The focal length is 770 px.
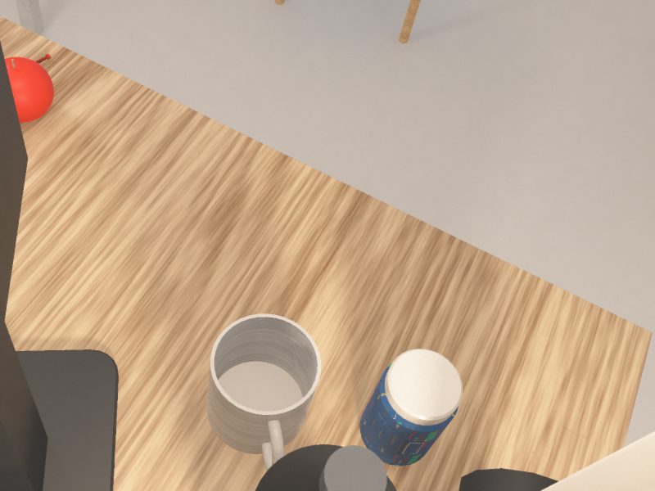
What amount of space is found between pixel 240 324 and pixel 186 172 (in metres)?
0.25

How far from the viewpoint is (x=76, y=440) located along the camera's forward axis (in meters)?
0.65

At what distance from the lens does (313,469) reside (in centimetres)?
39.4

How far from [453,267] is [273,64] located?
4.629 ft

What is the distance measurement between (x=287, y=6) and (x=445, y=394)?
1844 mm

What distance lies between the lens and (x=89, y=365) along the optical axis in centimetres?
68.7

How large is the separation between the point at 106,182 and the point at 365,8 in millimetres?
1661

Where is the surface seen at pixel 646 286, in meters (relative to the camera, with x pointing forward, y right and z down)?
(1.880, 0.778, 0.099)

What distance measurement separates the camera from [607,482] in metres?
0.38

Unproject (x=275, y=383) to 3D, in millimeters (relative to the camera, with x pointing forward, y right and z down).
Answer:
(713, -48, 128)

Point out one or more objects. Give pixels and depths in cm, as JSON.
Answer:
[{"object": "mug", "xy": [261, 380], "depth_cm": 71.2}, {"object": "jar", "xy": [411, 407], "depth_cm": 60.6}]

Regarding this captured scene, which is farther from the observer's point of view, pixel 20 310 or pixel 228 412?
pixel 20 310

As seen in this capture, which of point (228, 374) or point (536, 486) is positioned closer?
point (536, 486)

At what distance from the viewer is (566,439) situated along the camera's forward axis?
2.405ft

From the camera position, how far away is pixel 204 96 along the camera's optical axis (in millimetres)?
1998

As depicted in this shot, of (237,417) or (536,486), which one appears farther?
(237,417)

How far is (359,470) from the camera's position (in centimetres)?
36.2

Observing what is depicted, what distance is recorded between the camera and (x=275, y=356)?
2.328 ft
